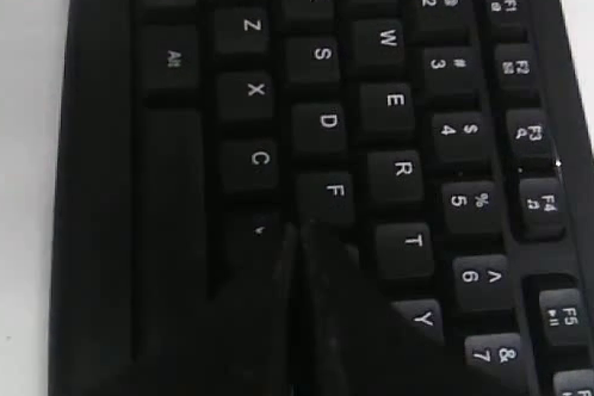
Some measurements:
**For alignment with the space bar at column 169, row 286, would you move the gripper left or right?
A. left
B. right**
A

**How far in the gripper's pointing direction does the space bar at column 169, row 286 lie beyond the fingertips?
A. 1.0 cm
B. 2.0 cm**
B

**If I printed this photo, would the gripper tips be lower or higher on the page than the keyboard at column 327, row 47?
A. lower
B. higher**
A

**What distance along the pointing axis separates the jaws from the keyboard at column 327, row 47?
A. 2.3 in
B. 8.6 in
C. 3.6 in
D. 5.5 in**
A

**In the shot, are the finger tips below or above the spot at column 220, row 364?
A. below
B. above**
B

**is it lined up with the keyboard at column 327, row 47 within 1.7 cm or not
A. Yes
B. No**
B

